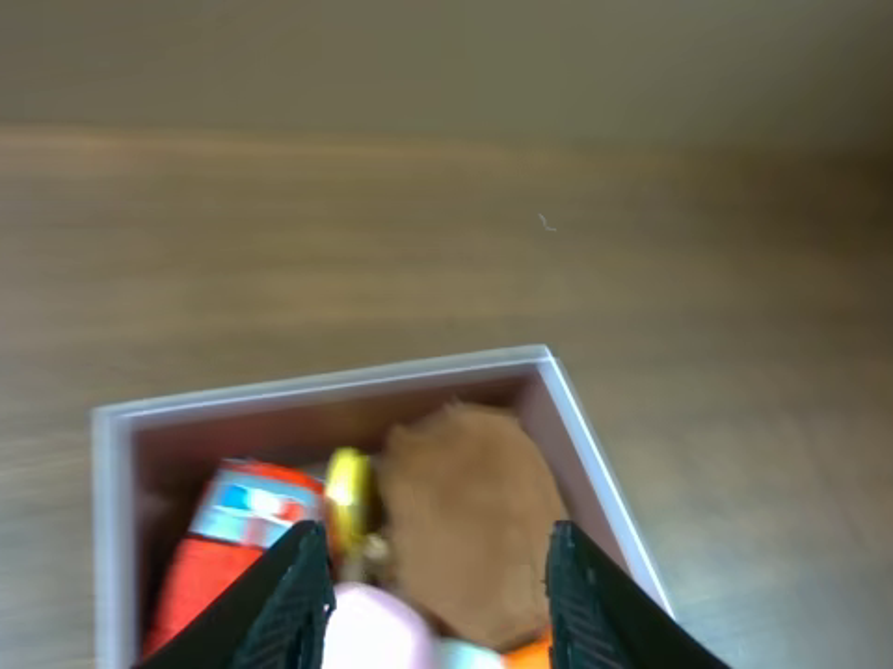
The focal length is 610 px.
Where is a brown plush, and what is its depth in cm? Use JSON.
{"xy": [471, 498], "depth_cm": 24.6}
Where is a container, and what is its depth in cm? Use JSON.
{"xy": [281, 420], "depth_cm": 26.3}
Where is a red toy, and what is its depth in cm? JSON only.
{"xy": [261, 495], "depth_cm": 23.7}
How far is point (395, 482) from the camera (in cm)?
26.7
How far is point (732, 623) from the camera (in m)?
0.328
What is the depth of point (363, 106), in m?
0.466
